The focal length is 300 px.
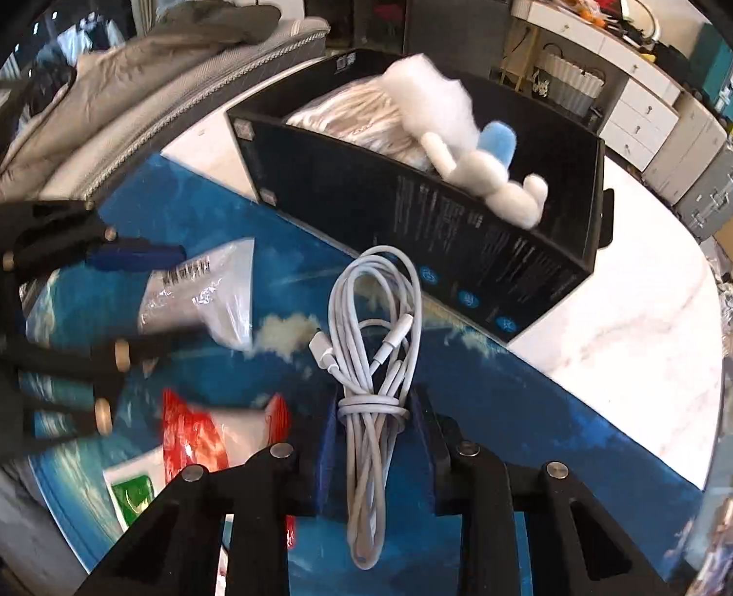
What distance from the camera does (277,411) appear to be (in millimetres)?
115

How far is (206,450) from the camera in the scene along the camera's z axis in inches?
3.99

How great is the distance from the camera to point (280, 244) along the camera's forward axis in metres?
0.167

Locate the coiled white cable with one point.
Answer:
(373, 334)

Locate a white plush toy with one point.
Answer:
(490, 178)

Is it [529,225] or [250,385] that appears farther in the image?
[250,385]

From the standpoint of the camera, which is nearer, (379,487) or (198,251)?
(379,487)

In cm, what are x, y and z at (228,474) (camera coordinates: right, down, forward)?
(-3.9, 4.8, 6.7)

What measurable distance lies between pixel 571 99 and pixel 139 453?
1.935 metres

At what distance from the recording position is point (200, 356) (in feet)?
0.453

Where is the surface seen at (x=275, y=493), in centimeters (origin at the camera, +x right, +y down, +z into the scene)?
(-2.2, 4.6, 5.8)

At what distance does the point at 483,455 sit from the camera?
71mm

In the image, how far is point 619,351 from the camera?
0.136m

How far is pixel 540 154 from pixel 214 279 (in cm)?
19.3

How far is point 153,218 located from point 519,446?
0.281 metres

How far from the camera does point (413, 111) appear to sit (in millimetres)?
123

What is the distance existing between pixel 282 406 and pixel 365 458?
43 mm

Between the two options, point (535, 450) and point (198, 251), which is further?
point (198, 251)

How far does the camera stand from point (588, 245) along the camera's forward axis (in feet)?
0.265
